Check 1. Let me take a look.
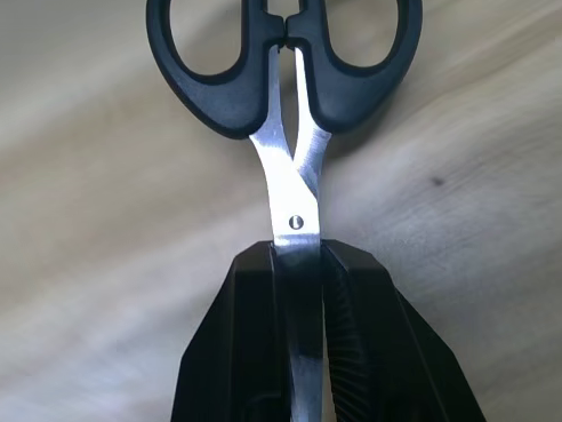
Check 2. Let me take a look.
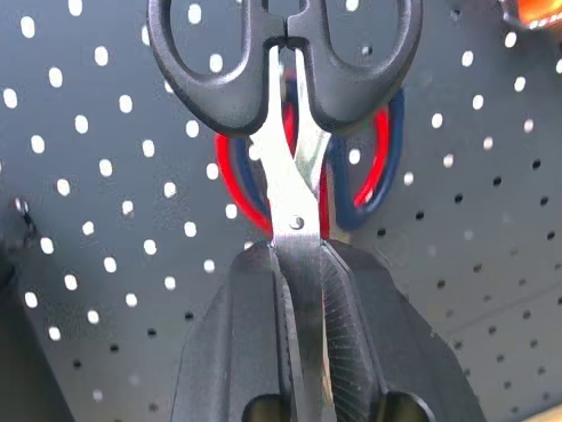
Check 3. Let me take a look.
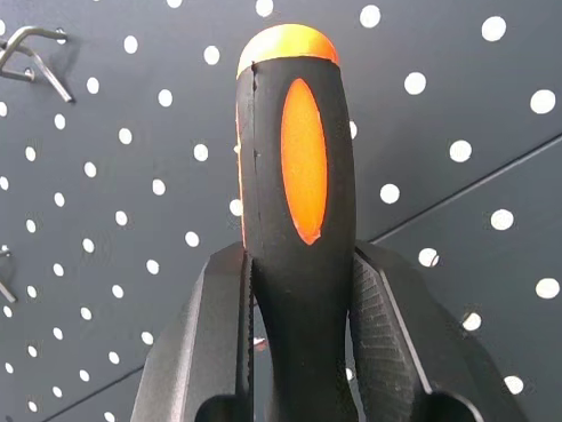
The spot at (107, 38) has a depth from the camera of 170mm.
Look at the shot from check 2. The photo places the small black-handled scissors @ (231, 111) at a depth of 96mm.
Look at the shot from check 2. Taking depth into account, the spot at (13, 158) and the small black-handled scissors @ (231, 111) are 167mm apart.
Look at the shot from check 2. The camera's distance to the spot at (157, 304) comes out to 248mm.
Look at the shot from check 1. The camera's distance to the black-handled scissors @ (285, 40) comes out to 100mm.
